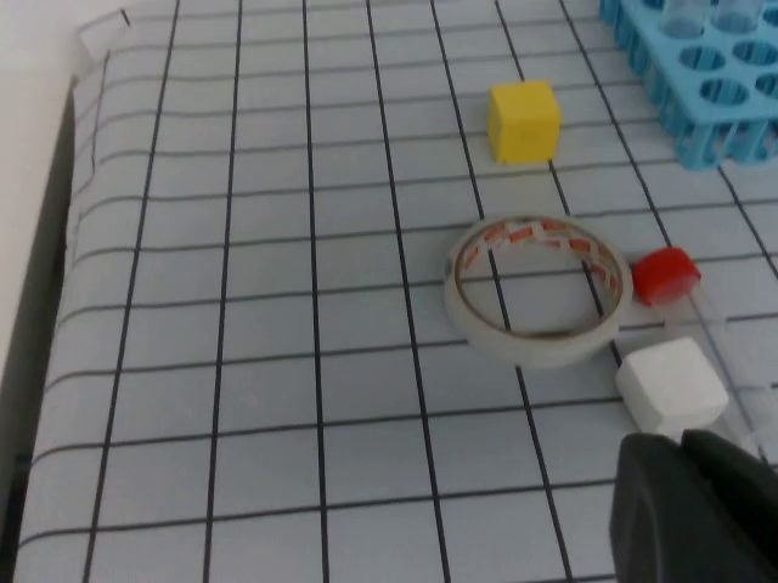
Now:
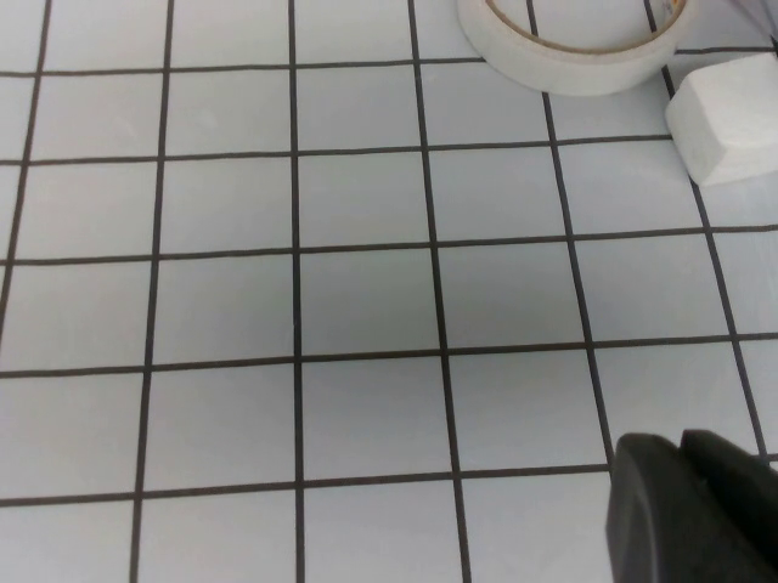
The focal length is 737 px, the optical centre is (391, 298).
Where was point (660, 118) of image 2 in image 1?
[611, 383]
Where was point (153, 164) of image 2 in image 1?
[209, 442]
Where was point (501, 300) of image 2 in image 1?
[494, 547]
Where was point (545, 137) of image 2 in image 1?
[519, 402]
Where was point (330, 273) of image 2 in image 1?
[352, 530]
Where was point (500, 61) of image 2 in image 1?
[479, 344]
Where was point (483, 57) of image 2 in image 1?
[466, 340]
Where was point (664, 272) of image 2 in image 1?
hidden
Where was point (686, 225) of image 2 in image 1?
hidden
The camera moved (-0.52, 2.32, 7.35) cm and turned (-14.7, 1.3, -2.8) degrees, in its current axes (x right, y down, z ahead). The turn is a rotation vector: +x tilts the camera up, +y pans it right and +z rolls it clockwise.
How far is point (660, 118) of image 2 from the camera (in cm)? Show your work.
Match in image 1: (611, 383)
Lens distortion: small
Corrected for the turn = (611, 383) rotated by (14.7, -1.3, 2.8) degrees = (593, 203)
Disparity in y = 203 - 118 = 85 px
Pixels from centre = 203 - 298 = -95 px
Depth = (focal length · move down - pixels from centre · move ahead) / disparity = (737 · 2.32 - (-95) · 7.35) / 85 = (1709.84 - (-698.25)) / 85 = 2408.09 / 85 = 28.3 cm
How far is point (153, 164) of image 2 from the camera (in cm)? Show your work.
Match in image 1: (209, 442)
Lens distortion: small
Corrected for the turn = (209, 442) rotated by (14.7, -1.3, 2.8) degrees = (192, 242)
Disparity in y = 242 - 164 = 78 px
Pixels from centre = 242 - 298 = -56 px
Depth = (focal length · move down - pixels from centre · move ahead) / disparity = (737 · 2.32 - (-56) · 7.35) / 78 = (1709.84 - (-411.6)) / 78 = 2121.44 / 78 = 27.2 cm
